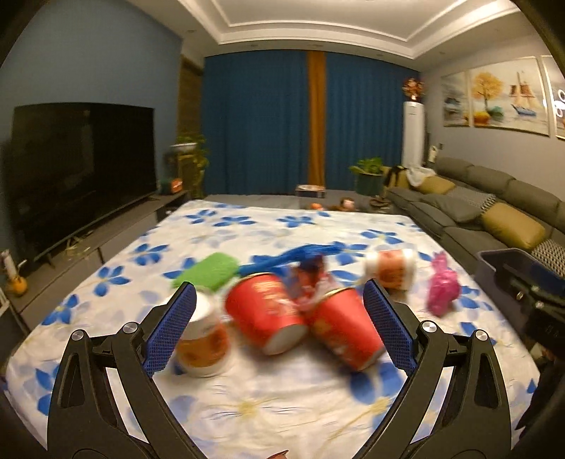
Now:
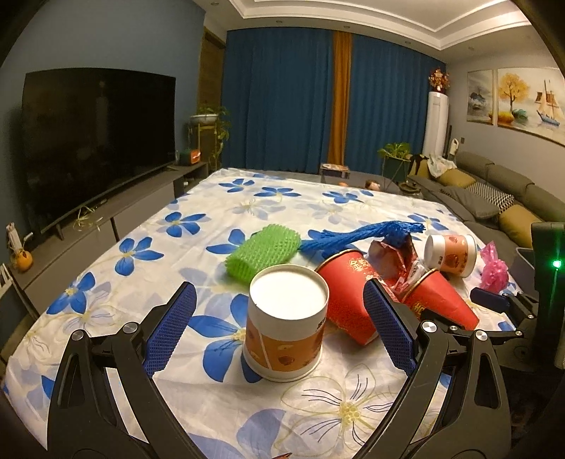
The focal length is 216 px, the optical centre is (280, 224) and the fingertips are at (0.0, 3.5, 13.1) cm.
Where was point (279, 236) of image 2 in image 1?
[217, 263]
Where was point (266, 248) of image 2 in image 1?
[204, 273]
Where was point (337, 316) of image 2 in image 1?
[245, 329]
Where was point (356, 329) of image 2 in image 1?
[258, 340]
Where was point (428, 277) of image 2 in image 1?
[337, 295]
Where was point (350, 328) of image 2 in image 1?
[256, 340]
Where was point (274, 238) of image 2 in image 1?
[212, 264]
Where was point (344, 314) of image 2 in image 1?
[249, 327]
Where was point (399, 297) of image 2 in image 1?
[305, 314]
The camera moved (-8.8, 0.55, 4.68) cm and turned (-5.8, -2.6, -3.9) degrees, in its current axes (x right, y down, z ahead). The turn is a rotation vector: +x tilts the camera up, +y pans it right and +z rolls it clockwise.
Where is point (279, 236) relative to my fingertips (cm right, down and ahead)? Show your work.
In image 1: (217, 263)
Lens distortion: small
With the camera's turn undone = (217, 263) rotated by (5.8, 2.6, 3.9) degrees = (226, 237)
Parallax in x = 226 - 279 = -53 px
Pixels from centre = 226 - 280 = -54 px
Depth = (focal length · move right - pixels from centre · move ahead) / parallax = (216 · (-8.8) - (-54) · 4.68) / (-53) = (-1900.8 - (-252.72)) / (-53) = -1648.08 / (-53) = 31.1 cm
Right of the camera = (x - centre x) · depth / focal length = (279 - 280) · 31.1 / 216 = -0.1 cm
Down from the camera = (y - centre y) · depth / focal length = (236 - 224) · 31.1 / 216 = 1.7 cm
From the fingertips = (right, down, depth) - fingertips = (-0.1, 1.7, 31.1) - (0.0, 3.5, 13.1) = (-0.1, -1.8, 18.0) cm
Between the fingers? no
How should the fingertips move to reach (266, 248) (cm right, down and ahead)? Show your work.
In image 1: (204, 273)
Lens distortion: too large to triangulate
Depth ≈ 26.6 cm
Right of the camera = (x - centre x) · depth / focal length = (266 - 280) · 26.6 / 216 = -1.7 cm
Down from the camera = (y - centre y) · depth / focal length = (248 - 224) · 26.6 / 216 = 3.0 cm
From the fingertips = (right, down, depth) - fingertips = (-1.7, 3.0, 26.6) - (0.0, 3.5, 13.1) = (-1.7, -0.5, 13.5) cm
Between the fingers? no
